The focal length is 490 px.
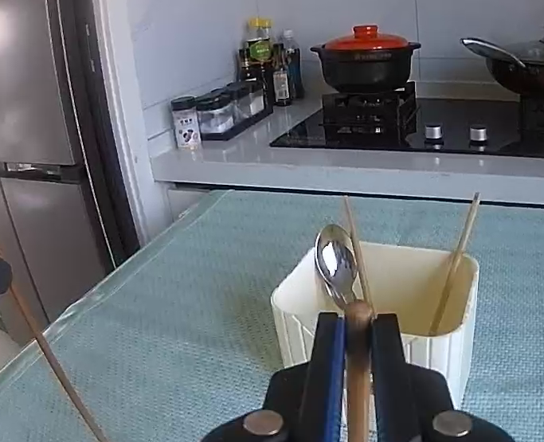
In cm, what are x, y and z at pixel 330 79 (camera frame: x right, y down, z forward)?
(12.7, -31.6, 105.6)

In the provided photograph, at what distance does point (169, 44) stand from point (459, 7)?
29.35 inches

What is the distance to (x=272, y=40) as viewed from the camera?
1.345 metres

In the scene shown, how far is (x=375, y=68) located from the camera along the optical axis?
987 mm

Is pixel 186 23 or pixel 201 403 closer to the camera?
pixel 201 403

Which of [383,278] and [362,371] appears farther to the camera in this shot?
[383,278]

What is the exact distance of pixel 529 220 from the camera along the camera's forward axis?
0.687 m

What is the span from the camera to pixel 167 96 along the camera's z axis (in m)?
1.066

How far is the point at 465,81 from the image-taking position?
1.207 m

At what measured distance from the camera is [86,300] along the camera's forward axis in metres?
0.667

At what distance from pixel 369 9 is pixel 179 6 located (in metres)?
0.525

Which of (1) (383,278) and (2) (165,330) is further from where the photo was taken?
(2) (165,330)

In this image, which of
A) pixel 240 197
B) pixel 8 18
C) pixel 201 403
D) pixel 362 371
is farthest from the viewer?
pixel 8 18

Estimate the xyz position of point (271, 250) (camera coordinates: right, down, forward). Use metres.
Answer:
(-0.002, 0.044, 0.733)

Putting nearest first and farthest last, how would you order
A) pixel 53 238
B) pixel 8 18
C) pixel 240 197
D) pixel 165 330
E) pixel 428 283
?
pixel 428 283 → pixel 165 330 → pixel 240 197 → pixel 8 18 → pixel 53 238

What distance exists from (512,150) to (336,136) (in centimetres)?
36.0

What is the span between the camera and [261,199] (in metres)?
0.901

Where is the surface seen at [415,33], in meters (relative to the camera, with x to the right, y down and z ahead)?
(0.376, -0.509, 1.213)

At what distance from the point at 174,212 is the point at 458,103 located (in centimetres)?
73.5

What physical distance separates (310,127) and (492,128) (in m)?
0.402

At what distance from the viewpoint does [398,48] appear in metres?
0.967

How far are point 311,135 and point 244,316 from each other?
54.0cm

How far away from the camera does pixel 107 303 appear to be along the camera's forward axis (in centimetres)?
65.7
